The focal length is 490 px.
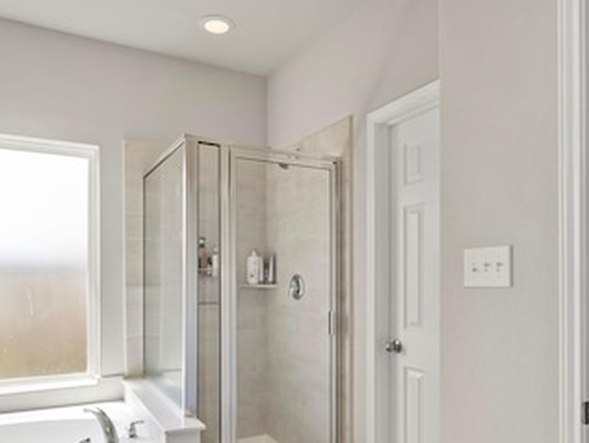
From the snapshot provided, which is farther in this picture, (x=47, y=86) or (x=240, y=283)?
(x=47, y=86)

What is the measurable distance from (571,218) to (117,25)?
268 centimetres

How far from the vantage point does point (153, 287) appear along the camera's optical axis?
9.62 ft

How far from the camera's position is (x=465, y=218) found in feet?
5.09

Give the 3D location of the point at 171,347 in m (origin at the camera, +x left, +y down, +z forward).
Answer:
(0.65, 0.68, 2.57)

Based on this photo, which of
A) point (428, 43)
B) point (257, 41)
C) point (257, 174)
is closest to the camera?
point (428, 43)

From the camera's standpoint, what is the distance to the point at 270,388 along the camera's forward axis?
8.55 feet

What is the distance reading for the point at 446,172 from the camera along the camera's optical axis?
164cm

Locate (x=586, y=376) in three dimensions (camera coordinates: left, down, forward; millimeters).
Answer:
(-722, 387, 1173)

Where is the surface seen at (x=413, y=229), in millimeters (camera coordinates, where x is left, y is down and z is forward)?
(-575, 53, 2390)

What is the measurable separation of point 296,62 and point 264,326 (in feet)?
5.65

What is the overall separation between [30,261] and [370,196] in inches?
81.2

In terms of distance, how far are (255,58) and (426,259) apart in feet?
6.08

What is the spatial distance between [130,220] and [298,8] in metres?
1.58

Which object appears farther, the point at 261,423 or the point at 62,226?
the point at 62,226

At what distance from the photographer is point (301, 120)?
322 cm

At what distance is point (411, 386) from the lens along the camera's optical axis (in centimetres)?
232

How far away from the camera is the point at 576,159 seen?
123 centimetres

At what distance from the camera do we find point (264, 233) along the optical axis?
267 centimetres

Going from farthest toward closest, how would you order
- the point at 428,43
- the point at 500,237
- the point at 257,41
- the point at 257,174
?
the point at 257,41
the point at 257,174
the point at 428,43
the point at 500,237

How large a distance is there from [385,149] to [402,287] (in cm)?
70

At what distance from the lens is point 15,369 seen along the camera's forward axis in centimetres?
285
